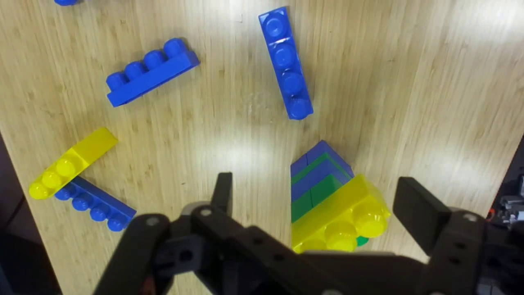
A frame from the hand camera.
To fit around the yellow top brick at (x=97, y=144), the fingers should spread 3.0 cm.
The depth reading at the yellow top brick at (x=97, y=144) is 42.4 cm.
